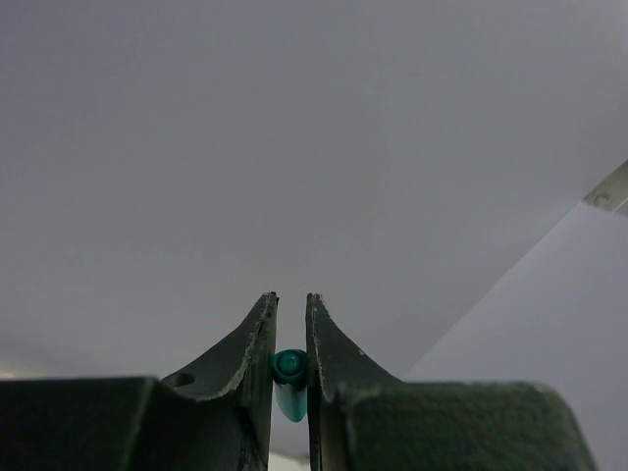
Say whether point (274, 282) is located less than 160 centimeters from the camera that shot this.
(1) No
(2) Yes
(2)
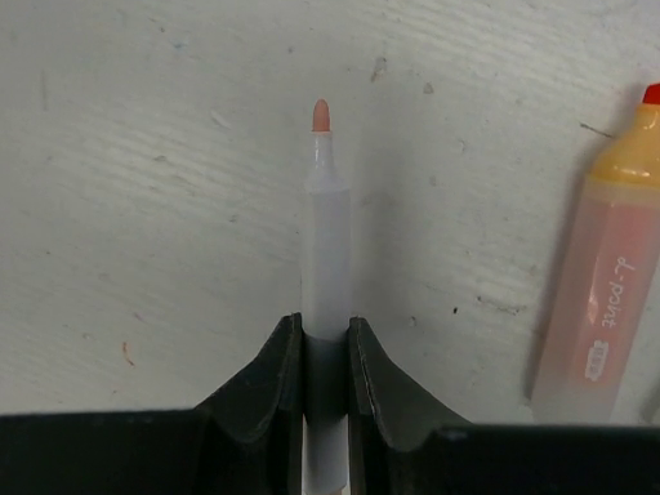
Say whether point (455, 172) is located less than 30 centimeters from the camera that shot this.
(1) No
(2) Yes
(2)
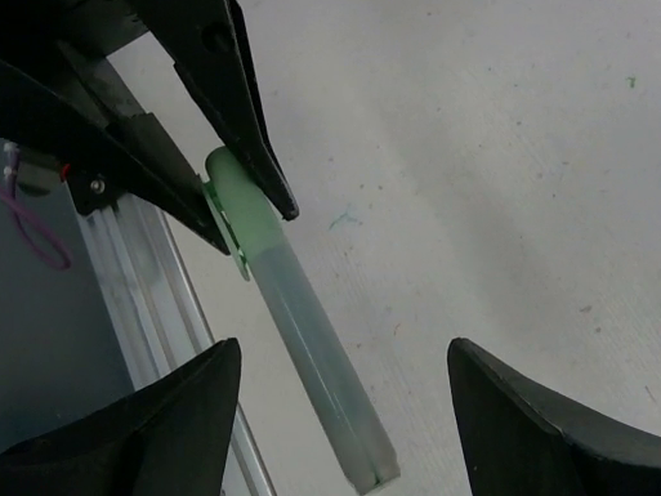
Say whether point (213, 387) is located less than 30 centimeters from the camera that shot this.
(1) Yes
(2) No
(1)
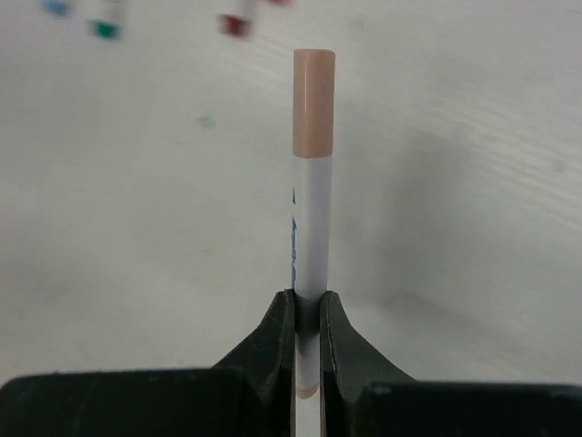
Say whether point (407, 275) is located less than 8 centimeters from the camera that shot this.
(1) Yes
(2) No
(2)
